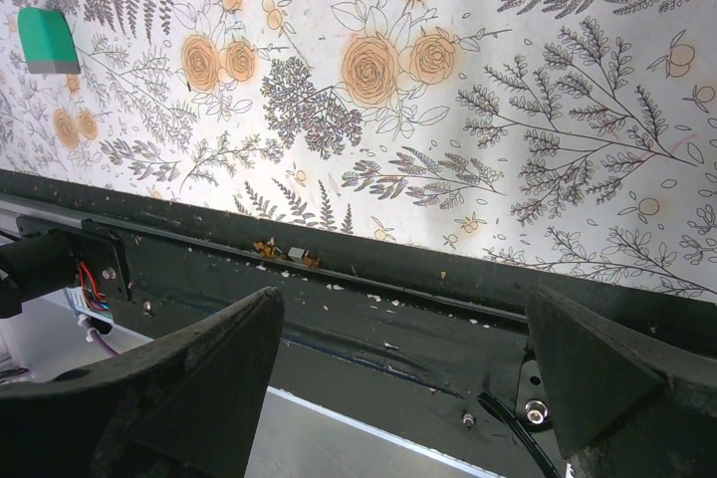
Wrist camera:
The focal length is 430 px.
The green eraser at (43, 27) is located 0.42 m from the end effector's fingertips.
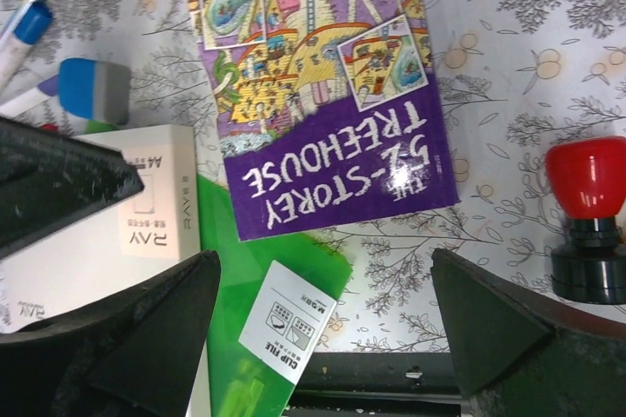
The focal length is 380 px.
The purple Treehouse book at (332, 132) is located 0.09 m from the end effector's fingertips.
